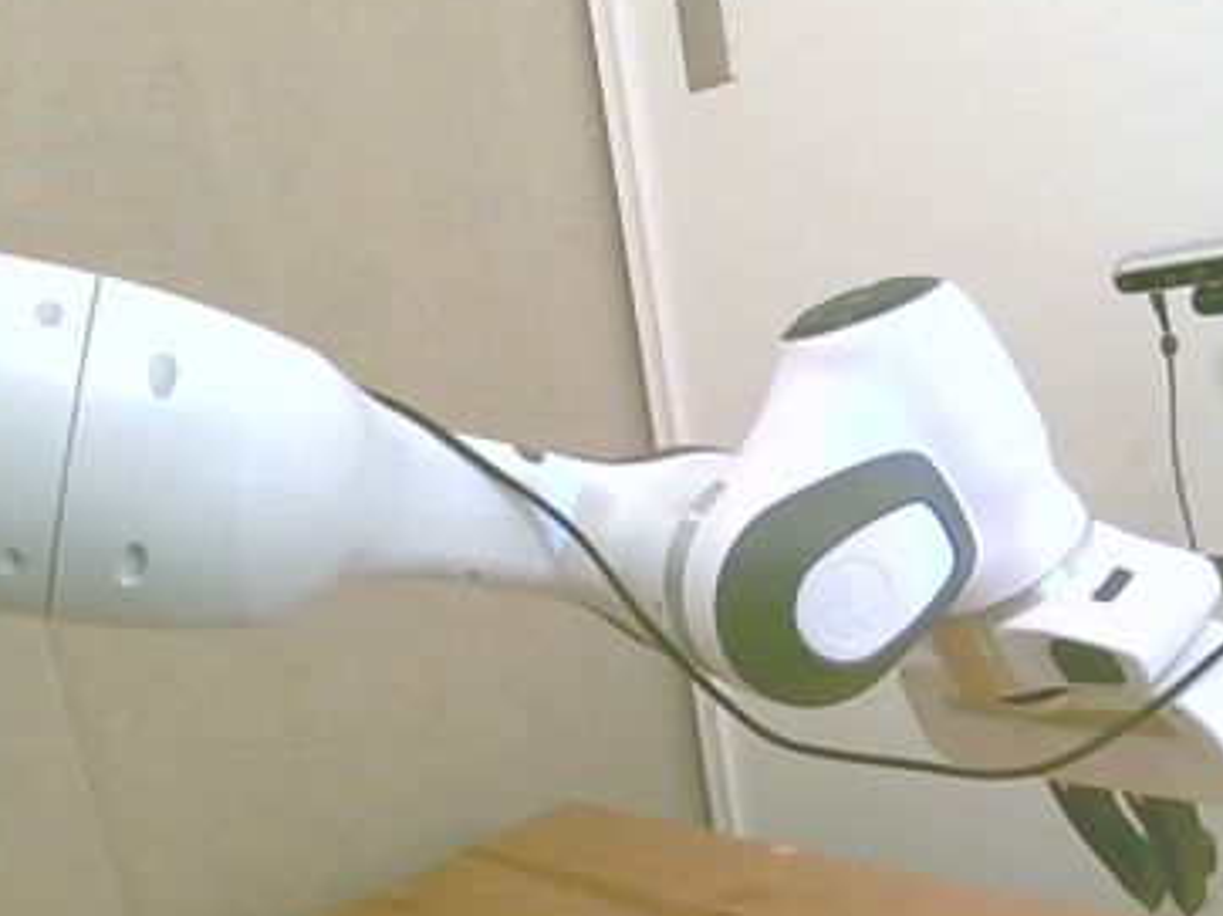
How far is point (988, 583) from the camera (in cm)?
53.6
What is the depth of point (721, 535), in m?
0.488
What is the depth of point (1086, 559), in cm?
54.4
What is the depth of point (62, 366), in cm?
37.2
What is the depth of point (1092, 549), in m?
0.548
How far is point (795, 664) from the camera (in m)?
0.488
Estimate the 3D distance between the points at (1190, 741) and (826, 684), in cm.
16.1
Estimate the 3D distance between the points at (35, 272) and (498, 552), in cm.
20.4
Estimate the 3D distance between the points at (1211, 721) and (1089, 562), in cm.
8.1
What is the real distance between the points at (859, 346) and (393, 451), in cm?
17.8
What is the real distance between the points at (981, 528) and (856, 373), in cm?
8.0
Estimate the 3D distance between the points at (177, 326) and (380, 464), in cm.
9.9
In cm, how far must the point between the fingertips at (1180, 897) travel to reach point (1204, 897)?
2.6
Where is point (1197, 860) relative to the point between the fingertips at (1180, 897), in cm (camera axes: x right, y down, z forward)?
-0.4, -2.4, -3.7
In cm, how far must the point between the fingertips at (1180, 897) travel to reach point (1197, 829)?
5.8
